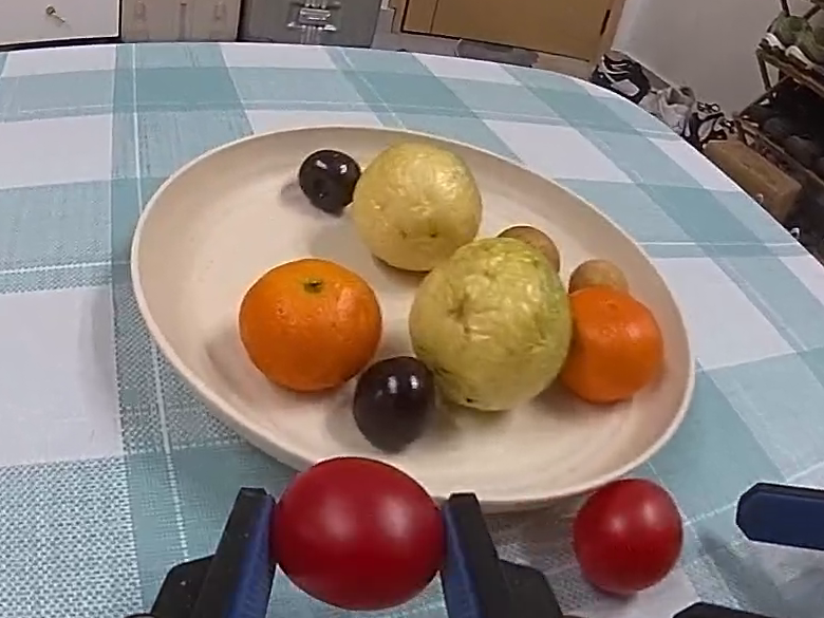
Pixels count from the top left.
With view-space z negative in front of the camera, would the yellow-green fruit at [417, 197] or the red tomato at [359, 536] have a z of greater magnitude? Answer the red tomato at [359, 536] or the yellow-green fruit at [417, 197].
The yellow-green fruit
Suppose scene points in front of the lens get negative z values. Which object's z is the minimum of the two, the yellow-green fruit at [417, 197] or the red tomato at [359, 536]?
The yellow-green fruit
